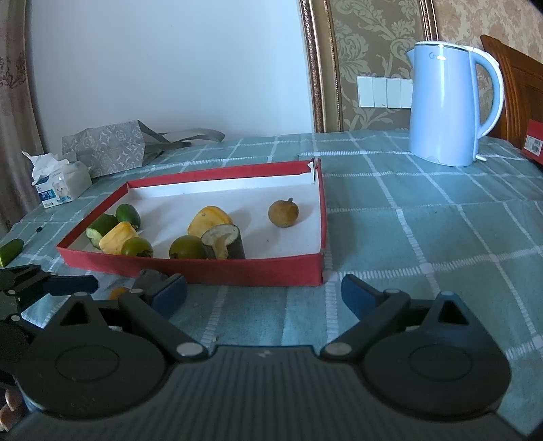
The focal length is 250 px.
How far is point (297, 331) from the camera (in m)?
0.165
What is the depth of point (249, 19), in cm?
61.1
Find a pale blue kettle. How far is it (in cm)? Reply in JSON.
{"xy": [448, 105], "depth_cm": 33.4}
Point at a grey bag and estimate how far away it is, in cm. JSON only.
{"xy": [104, 150], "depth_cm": 54.4}
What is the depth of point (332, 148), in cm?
48.6
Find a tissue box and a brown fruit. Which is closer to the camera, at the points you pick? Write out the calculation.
Tissue box: pixel (61, 185), depth ~ 44.6 cm
Brown fruit: pixel (283, 213), depth ~ 26.0 cm
Comparison: 26.0 < 44.6
Answer: brown fruit
